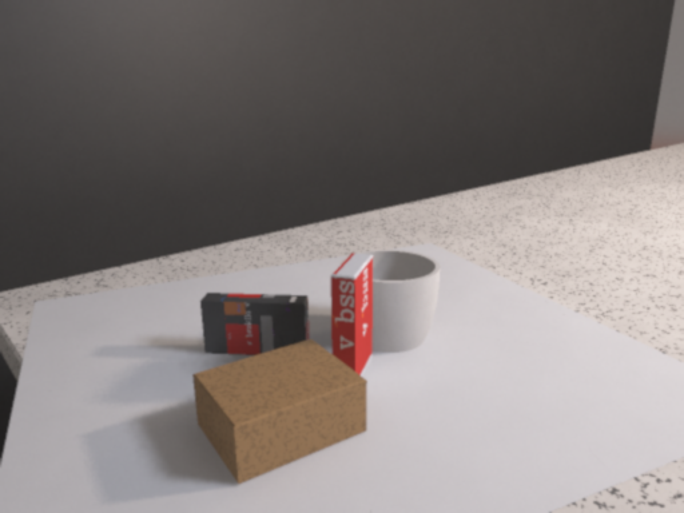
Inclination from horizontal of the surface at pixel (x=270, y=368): 0°
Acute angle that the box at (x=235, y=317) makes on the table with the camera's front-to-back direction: 84°
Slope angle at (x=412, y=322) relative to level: 81°
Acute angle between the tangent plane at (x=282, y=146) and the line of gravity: 0°
